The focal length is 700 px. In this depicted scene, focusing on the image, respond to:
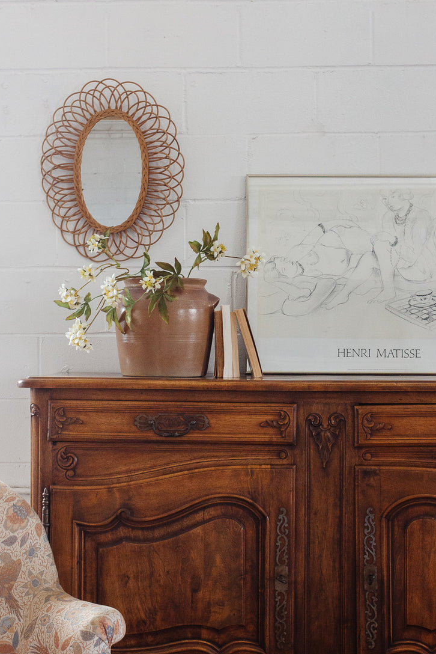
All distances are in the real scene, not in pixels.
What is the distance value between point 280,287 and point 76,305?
1.95 feet

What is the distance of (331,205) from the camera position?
81.9 inches

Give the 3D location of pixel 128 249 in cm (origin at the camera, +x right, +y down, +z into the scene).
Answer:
(-27, -23, 214)

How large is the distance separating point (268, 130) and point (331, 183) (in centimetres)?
25

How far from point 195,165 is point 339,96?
1.56 feet

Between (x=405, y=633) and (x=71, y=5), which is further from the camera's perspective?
(x=71, y=5)

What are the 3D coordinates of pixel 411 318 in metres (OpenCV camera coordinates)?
(0.57, -0.02, 2.05)

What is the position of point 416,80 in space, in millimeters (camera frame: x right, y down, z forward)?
(593, -732, 2098)

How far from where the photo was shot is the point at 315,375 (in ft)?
6.58

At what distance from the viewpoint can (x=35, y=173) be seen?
84.9 inches

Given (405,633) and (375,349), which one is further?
(375,349)

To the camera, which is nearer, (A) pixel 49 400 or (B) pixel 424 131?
(A) pixel 49 400

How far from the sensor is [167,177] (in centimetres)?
213

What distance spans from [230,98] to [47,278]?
0.77m

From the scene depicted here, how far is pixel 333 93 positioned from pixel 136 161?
62 cm

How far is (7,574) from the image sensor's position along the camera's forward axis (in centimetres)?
130

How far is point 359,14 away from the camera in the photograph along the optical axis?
2110 mm

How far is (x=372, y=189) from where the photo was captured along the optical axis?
2.08 meters

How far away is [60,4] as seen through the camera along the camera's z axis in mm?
2164

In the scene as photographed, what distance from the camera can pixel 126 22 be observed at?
215 cm

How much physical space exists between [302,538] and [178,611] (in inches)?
13.3
